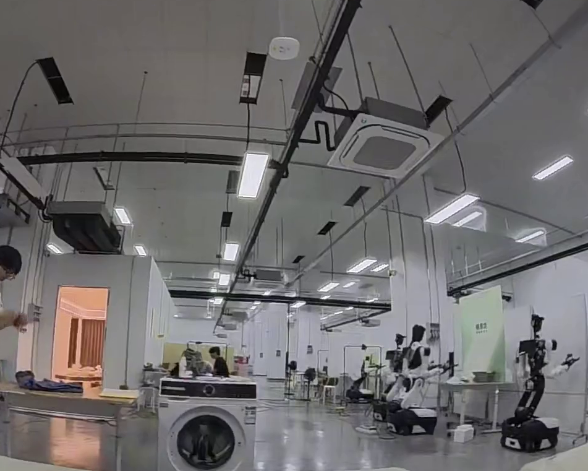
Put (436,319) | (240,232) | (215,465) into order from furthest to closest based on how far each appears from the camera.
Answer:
(240,232) → (436,319) → (215,465)

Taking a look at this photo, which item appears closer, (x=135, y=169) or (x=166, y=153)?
(x=166, y=153)

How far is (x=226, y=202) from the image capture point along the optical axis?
9399 millimetres

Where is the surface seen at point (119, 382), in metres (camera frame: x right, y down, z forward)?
(-3.306, 2.752, 5.698)

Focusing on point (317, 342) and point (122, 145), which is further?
point (317, 342)

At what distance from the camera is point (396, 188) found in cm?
698.5

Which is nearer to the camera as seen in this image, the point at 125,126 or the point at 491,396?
the point at 491,396

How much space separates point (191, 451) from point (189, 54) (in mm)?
5250

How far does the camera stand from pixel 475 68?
16.527ft

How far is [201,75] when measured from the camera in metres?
5.346

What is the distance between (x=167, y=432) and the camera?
1694 millimetres

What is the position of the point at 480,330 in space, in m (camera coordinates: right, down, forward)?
(3.054, 1.321, 5.119)

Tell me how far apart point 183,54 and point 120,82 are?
1.250 meters

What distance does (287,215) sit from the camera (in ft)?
33.348

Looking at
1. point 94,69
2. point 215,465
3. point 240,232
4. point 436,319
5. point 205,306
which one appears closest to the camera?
point 215,465

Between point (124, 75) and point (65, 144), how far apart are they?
7.810ft

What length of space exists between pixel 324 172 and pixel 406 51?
12.688 ft

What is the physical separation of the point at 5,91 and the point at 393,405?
8311mm

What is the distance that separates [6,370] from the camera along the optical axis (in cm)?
450.9

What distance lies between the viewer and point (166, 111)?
5984 mm

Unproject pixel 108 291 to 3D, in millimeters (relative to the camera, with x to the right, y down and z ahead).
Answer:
(-3710, 1030, 6322)

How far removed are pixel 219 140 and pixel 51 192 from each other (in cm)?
364.3

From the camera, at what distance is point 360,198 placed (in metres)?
9.451
